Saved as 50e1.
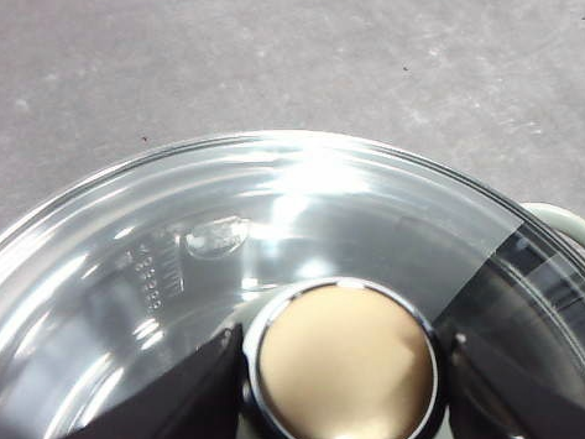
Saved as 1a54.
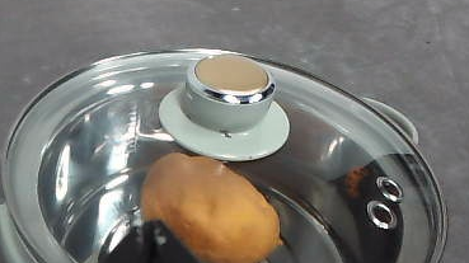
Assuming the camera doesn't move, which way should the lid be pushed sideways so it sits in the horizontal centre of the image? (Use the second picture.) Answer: left
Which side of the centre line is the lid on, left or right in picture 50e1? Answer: left
